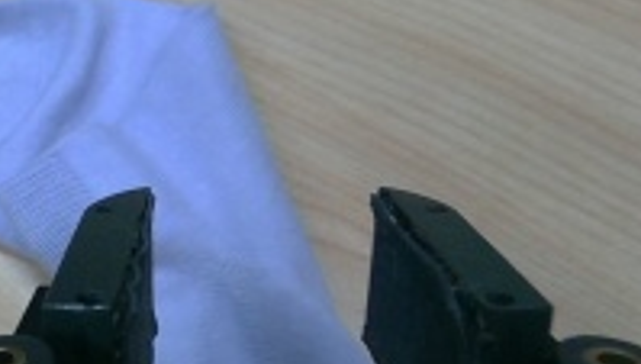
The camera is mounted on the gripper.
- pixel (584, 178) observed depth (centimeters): 18
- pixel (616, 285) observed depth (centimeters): 17
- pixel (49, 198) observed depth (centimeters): 15
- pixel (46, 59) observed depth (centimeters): 18
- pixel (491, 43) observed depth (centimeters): 20
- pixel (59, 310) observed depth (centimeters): 7
